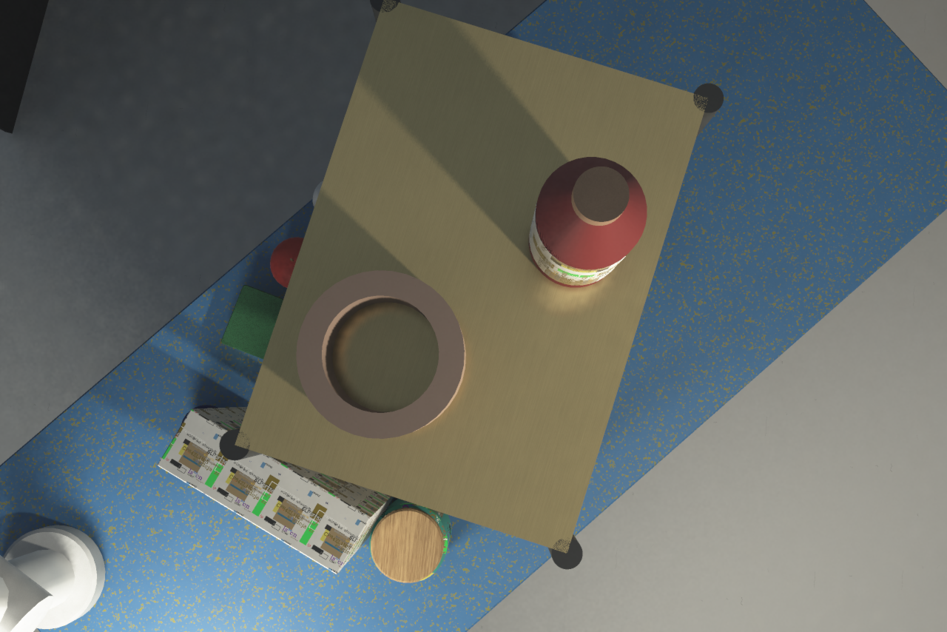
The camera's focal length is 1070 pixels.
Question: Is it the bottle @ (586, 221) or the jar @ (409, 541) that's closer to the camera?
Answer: the bottle

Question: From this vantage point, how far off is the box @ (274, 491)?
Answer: roughly 0.977 m

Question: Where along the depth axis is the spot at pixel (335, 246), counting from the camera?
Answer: roughly 0.749 m

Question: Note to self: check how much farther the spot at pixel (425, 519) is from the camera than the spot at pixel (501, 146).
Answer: roughly 0.360 m

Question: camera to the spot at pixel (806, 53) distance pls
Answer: roughly 1.292 m

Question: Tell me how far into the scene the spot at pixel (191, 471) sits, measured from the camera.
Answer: roughly 0.980 m

